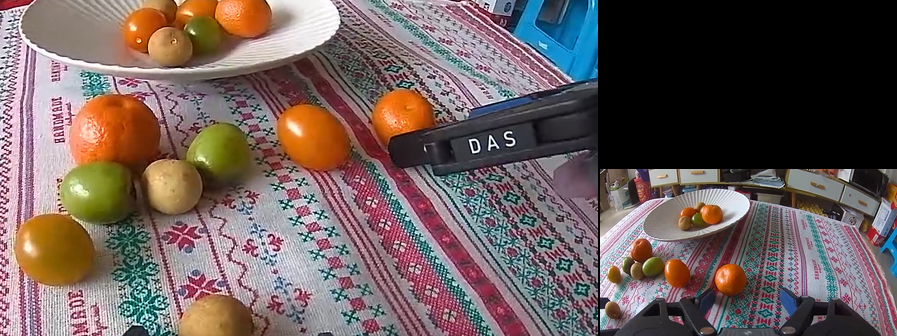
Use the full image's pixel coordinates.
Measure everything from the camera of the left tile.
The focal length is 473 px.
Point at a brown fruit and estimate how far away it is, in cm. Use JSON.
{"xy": [217, 328], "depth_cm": 14.8}
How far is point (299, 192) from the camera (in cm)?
22.3
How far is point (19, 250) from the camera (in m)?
0.166
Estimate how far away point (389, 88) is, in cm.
31.7
